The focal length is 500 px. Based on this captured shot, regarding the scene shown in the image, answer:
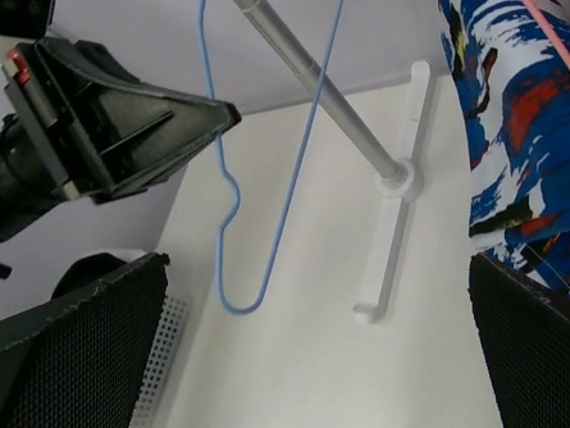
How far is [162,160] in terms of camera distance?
0.973ft

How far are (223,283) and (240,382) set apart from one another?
6.38 inches

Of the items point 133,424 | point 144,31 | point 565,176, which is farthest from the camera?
point 144,31

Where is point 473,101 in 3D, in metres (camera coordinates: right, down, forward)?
(0.183, -0.109, 0.470)

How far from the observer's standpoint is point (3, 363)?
0.078 meters

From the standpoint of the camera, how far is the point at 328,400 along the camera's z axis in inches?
23.30

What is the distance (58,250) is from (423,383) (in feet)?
2.205

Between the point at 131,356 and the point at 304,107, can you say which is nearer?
the point at 131,356

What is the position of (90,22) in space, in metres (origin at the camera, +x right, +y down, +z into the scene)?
(-0.321, -0.317, 0.840)

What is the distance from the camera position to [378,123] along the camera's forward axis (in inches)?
28.39

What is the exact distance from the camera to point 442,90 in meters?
0.667

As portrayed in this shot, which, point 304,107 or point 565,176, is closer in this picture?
point 565,176

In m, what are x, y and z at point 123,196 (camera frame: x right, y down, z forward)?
(-0.097, -0.011, 0.312)

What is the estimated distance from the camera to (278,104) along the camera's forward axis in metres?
0.913

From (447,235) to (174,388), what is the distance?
0.467 m

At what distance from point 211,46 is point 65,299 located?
761 millimetres

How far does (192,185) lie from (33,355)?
90.0 centimetres

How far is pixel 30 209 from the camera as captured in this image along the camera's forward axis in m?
0.337

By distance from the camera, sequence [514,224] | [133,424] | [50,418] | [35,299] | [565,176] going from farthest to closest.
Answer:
[35,299] > [133,424] > [514,224] > [565,176] > [50,418]

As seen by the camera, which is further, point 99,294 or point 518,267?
point 518,267

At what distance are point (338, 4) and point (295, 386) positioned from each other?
485 millimetres

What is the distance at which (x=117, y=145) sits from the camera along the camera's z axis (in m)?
0.297

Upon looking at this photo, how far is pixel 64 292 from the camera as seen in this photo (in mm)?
725
